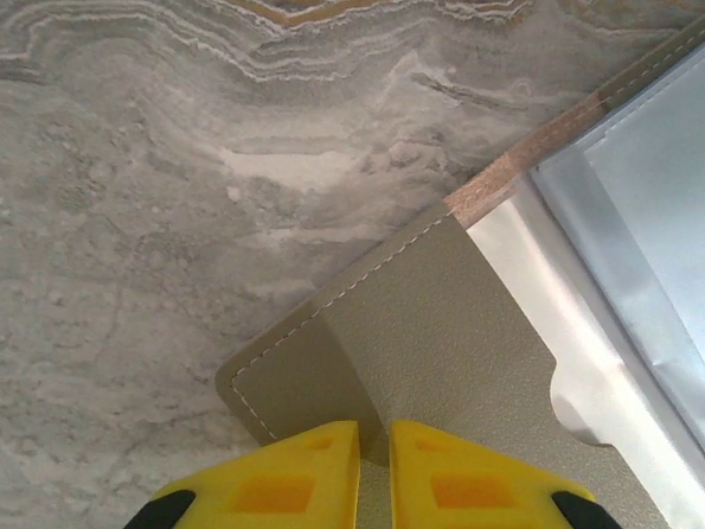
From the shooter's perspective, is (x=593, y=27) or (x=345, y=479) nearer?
(x=345, y=479)

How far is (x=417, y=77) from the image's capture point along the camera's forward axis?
0.099 m

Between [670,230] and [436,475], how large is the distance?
8.5 cm

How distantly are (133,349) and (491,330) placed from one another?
73 mm

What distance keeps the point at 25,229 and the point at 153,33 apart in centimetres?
4.4

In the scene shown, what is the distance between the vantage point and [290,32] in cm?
9.4

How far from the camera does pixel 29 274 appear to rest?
8.6cm

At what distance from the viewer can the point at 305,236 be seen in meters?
0.095

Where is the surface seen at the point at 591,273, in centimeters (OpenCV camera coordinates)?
(5.5, 0.2, 10.5)

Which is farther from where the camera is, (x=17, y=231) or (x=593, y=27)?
(x=593, y=27)

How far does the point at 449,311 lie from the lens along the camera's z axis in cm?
10.0

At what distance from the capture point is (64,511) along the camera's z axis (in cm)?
8.7

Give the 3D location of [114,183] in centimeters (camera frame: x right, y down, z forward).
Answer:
(-4.5, -1.5, 8.9)

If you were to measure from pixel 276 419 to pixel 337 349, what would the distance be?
0.018 meters

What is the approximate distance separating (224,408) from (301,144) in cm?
5.5

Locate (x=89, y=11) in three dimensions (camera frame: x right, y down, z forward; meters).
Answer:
(-0.049, -0.047, 0.088)

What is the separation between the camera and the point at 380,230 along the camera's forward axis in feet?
0.320

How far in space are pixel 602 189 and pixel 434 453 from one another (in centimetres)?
7.3

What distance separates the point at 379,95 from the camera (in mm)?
97

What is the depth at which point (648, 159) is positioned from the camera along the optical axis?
0.108 meters
